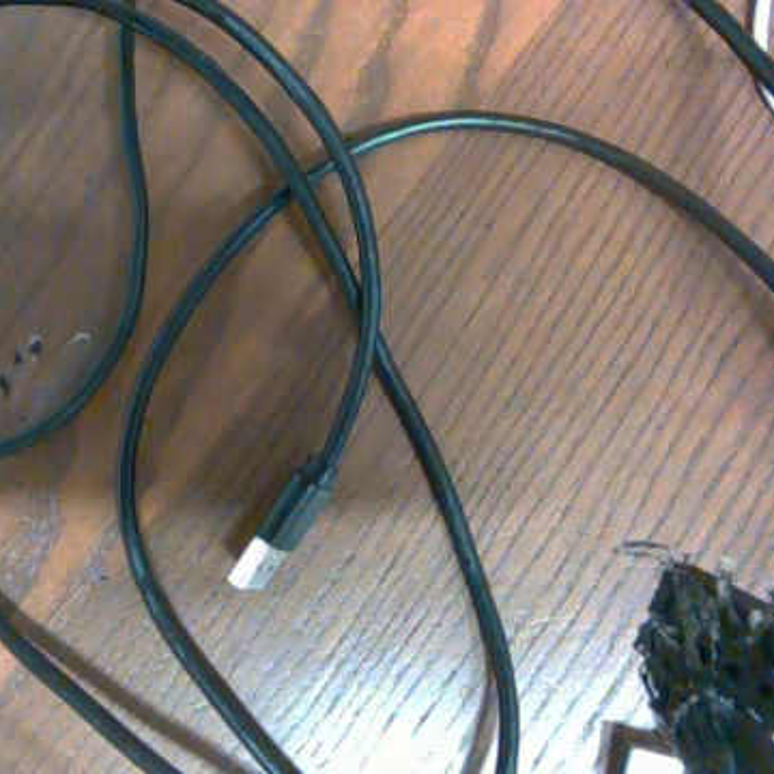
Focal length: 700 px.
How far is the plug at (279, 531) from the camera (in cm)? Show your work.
Physical span ≈ 3.4 cm
Edge pixels: (240, 588), (326, 465)
Apparent span = sqrt((326 - 240)^2 + (588 - 465)^2) = 150 px
Depth = focal length * physical span / apparent span = 700 * 3.4 / 150 = 15.9 cm
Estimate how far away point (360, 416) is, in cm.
17.4
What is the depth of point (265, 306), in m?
0.178
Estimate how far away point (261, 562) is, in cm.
15.8
